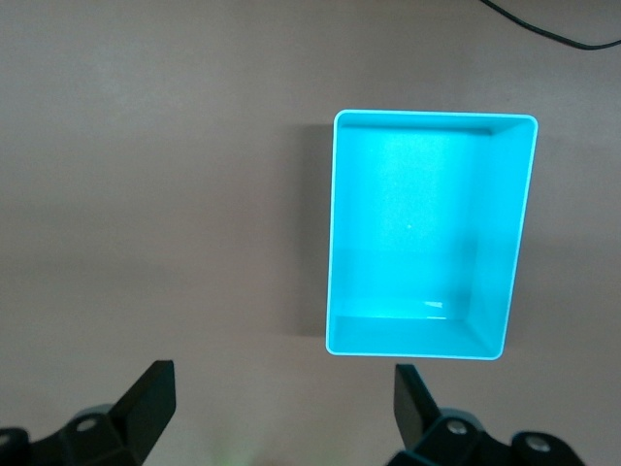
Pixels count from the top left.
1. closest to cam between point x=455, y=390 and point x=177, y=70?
point x=177, y=70
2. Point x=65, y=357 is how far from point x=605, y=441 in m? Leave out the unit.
0.944
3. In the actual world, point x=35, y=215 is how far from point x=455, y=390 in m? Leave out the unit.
0.740
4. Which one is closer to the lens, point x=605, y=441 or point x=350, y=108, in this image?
point x=350, y=108
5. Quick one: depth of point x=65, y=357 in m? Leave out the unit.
0.640
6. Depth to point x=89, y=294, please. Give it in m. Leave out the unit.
0.611
